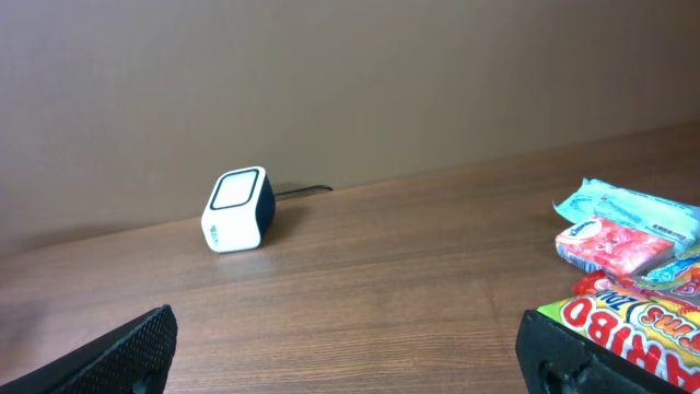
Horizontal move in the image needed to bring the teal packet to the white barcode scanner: left.
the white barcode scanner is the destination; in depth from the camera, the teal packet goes farther
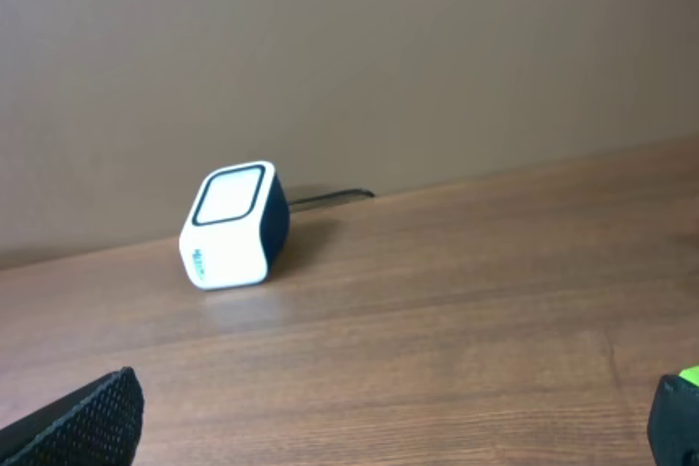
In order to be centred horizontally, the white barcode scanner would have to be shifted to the right.
